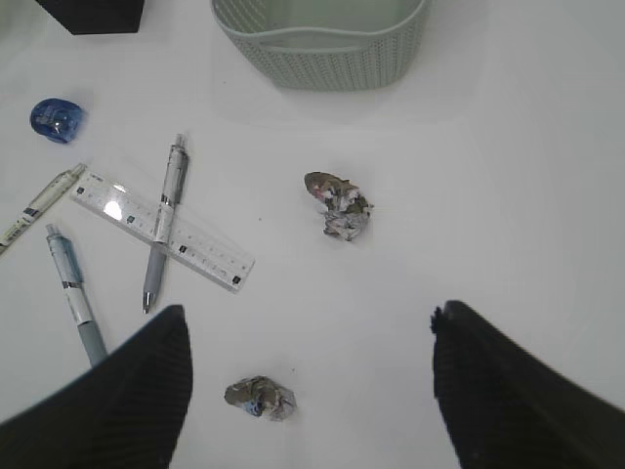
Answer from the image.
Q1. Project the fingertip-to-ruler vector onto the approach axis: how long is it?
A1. 232 millimeters

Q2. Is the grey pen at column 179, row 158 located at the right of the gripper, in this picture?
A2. no

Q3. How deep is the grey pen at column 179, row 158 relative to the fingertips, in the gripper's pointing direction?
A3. 289 millimeters

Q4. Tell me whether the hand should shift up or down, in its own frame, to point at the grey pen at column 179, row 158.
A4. down

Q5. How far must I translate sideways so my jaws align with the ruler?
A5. left 72 millimeters

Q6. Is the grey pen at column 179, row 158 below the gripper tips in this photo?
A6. no

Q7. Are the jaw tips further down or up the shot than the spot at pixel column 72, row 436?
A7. up

